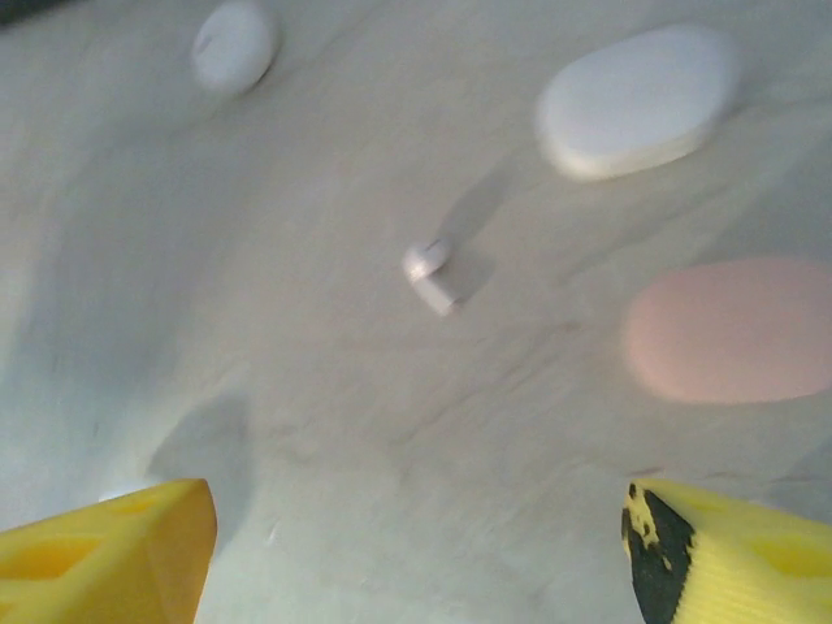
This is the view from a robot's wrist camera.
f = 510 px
i need the depth for the lone earbud at (429, 273)
[1] 144 millimetres
[2] 300 millimetres
[3] 208 millimetres
[4] 432 millimetres
-> [3]
How far to the left or right of where the gripper is pointing is the lone earbud at (429, 273)?
-> 6 millimetres to the right
